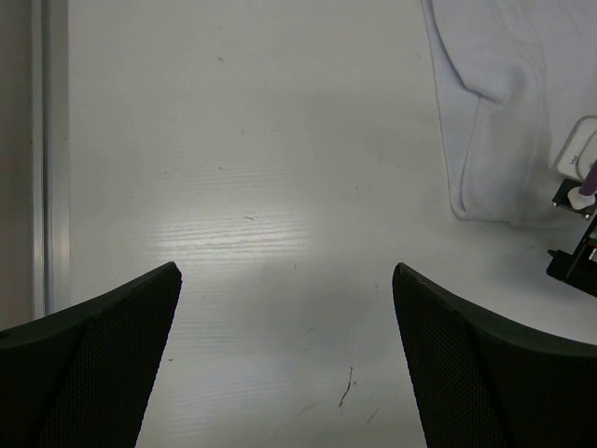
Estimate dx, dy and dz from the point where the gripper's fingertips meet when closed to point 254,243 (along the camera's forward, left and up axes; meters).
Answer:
(0.218, 0.038, 0.001)

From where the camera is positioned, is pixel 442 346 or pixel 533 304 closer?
pixel 442 346

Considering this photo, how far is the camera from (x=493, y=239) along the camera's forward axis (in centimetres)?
38.6

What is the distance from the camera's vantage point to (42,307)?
350mm

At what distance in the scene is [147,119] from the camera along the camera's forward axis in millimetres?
369

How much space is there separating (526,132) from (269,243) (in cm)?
30.7

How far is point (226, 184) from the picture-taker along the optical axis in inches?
14.56

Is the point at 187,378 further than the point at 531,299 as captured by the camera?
No

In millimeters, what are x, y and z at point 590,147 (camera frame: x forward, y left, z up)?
(219, -177, 49)

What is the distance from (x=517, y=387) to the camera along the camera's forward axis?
0.063 meters

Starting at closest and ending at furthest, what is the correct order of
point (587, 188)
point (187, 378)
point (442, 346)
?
1. point (442, 346)
2. point (587, 188)
3. point (187, 378)

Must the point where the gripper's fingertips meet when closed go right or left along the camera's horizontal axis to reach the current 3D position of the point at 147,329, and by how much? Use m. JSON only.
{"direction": "left", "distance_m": 0.042}

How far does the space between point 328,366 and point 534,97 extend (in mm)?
369

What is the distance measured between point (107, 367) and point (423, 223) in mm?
342

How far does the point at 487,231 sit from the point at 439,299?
326 mm

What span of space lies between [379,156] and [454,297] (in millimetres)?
298

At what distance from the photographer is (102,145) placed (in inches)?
14.32

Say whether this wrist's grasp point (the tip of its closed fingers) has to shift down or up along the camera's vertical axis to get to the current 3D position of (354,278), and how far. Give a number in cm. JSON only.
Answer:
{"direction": "down", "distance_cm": 3.5}

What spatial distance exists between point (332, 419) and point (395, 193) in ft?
0.773

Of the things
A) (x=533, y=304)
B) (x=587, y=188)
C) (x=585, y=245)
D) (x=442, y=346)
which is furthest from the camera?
(x=533, y=304)

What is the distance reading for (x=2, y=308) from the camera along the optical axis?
1.128ft

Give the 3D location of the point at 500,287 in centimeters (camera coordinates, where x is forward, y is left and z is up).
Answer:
(38.2, -21.2, -6.3)

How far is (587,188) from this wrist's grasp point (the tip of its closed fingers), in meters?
0.196

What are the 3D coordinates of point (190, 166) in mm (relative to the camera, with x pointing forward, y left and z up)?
(369, 109, 61)

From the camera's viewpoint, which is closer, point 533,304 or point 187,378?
point 187,378

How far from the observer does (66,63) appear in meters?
0.369

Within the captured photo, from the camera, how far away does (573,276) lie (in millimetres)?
264
